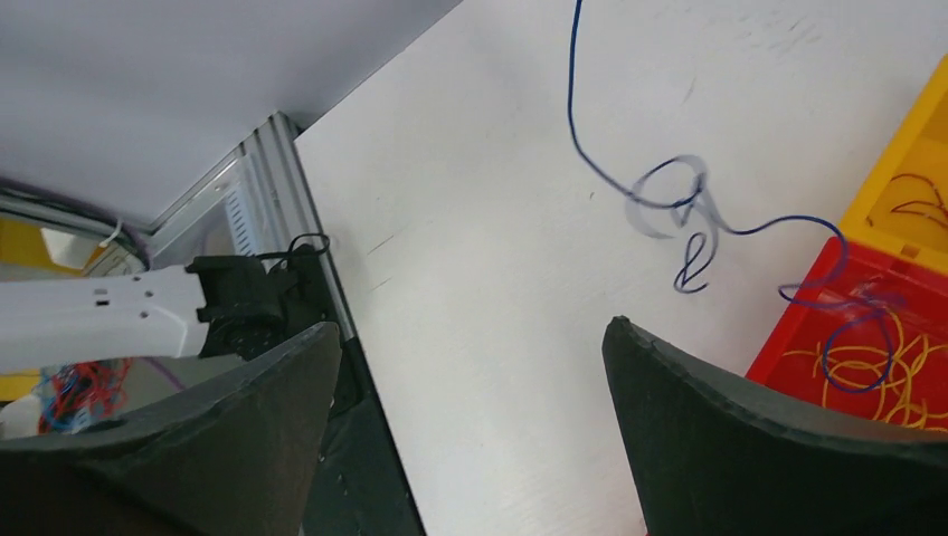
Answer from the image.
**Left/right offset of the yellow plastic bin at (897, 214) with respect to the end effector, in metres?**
0.284 metres to the right

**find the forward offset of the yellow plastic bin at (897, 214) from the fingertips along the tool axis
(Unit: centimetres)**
15.2 centimetres

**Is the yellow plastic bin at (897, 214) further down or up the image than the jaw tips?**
up

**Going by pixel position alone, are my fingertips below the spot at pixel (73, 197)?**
yes

